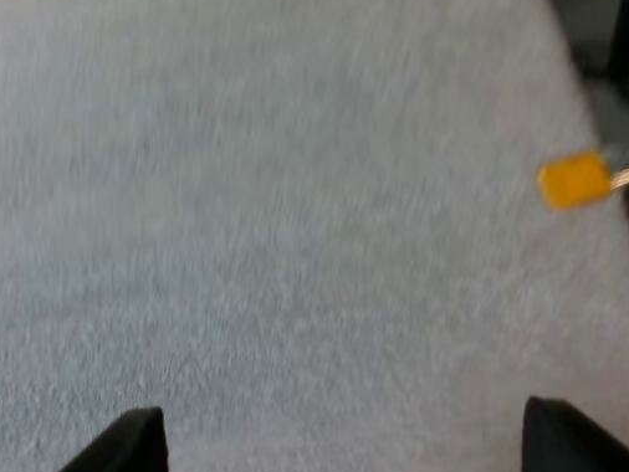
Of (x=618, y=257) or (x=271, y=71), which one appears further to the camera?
(x=271, y=71)

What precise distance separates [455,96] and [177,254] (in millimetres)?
194

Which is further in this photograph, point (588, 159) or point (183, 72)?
point (183, 72)

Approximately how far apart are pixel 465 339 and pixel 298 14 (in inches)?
10.12

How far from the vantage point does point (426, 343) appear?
400mm

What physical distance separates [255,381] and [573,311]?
0.171m

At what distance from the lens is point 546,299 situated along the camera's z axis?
397mm

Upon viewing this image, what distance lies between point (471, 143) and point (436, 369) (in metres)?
0.138

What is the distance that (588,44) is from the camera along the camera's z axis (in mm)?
1182

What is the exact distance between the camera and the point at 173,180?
48.3cm

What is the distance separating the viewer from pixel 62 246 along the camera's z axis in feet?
1.571

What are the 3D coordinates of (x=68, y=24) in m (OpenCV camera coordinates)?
(-0.183, -0.158, 0.567)

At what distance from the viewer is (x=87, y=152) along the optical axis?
509 millimetres

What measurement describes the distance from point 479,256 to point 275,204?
125 millimetres

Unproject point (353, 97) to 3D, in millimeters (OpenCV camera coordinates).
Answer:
(25, -88, 481)

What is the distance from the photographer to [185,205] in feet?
1.549

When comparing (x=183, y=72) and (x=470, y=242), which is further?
(x=183, y=72)

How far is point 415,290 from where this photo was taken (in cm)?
41.4

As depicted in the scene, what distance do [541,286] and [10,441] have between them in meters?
0.306

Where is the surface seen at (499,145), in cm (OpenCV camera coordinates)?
(10.7, -5.2, 44.3)

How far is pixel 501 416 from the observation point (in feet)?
1.233
